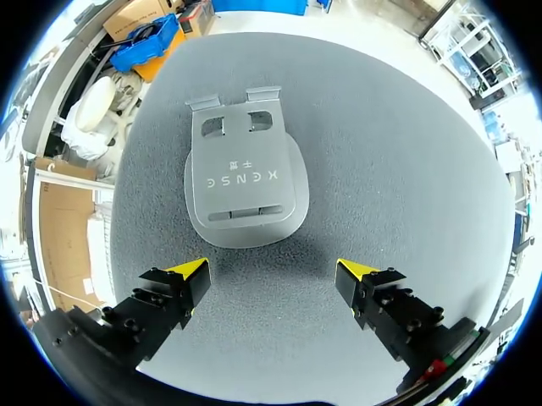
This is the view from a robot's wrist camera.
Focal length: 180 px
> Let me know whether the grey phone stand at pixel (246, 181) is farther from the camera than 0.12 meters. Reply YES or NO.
NO
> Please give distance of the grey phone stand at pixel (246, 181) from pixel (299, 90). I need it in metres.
0.087
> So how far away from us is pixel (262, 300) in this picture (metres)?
0.110
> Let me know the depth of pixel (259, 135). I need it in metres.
0.101
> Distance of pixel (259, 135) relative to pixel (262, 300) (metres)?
0.109
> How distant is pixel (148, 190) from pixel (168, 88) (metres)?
0.093
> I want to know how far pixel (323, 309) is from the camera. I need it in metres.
0.111
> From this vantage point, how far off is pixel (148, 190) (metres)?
0.111
